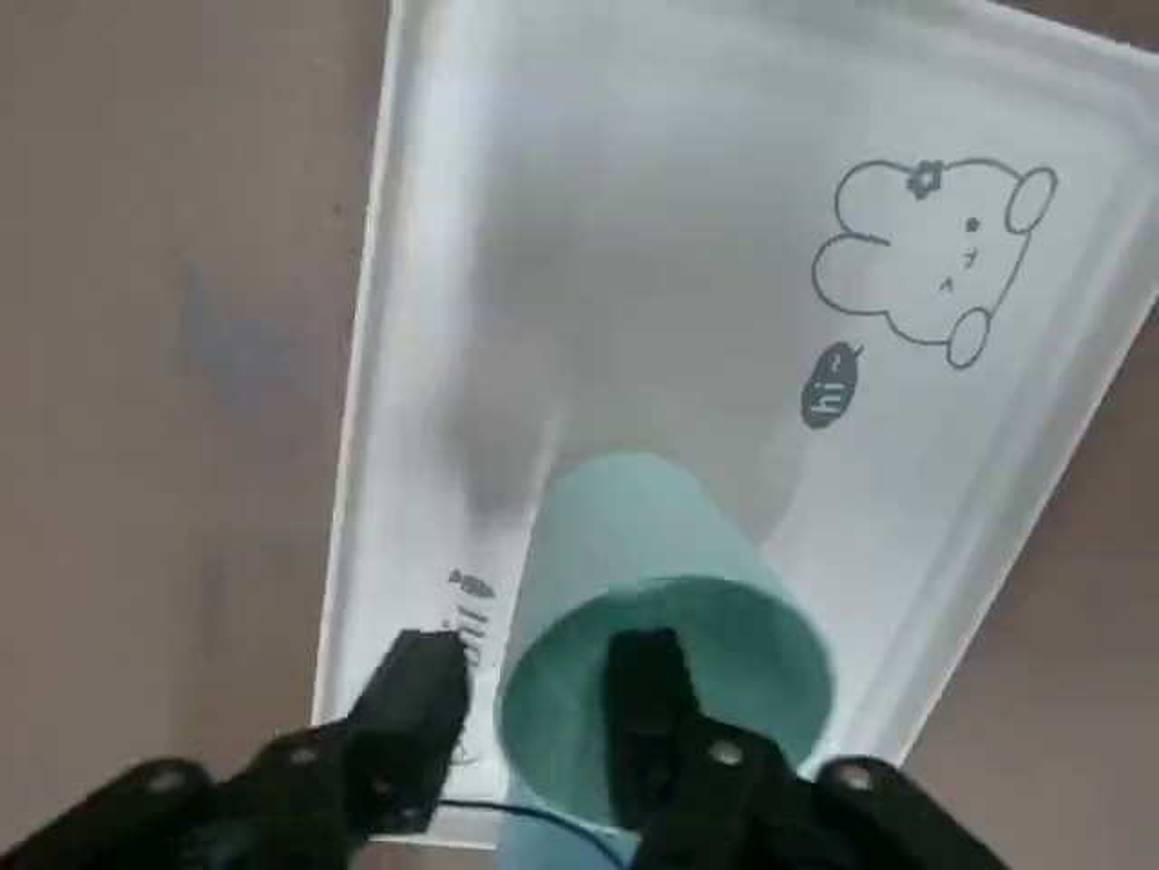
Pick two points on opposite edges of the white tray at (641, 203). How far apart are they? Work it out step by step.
Actual size: about 22.8 cm
Edge pixels: (351, 362), (1077, 437)
Apparent size = sqrt((1077 - 351)^2 + (437 - 362)^2) = 730 px
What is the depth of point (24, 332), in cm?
19.1
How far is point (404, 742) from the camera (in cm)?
10.3
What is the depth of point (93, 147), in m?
0.175
